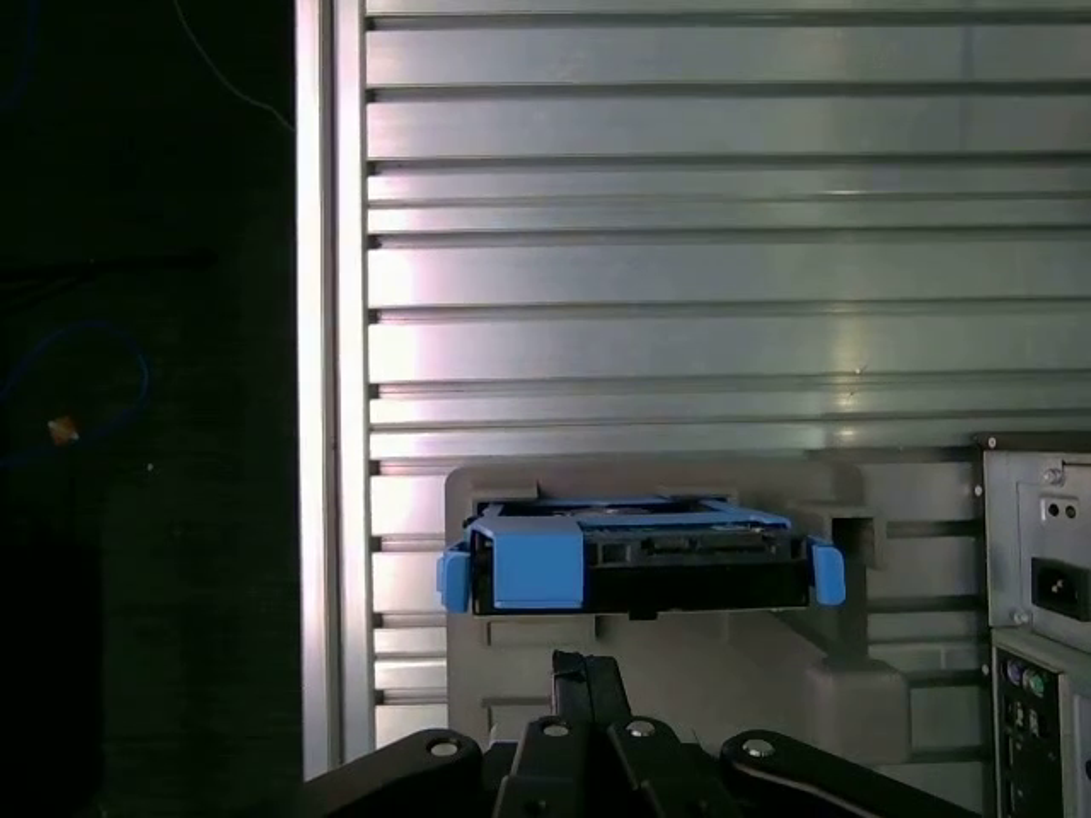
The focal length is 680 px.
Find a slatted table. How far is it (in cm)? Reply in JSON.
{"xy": [682, 256], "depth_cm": 35.9}
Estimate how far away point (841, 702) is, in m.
0.208
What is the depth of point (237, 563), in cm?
116.4
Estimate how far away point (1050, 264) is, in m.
0.363
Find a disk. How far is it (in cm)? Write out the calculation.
Location: (631, 564)
Edge pixels: (444, 553), (843, 557)
Apparent size = √((843 − 444)² + (557 − 553)²) = 399 px
Real size ≈ 11.4 cm
Depth = focal length × real size ÷ apparent size = 680 × 11.4 ÷ 399 = 19.4 cm
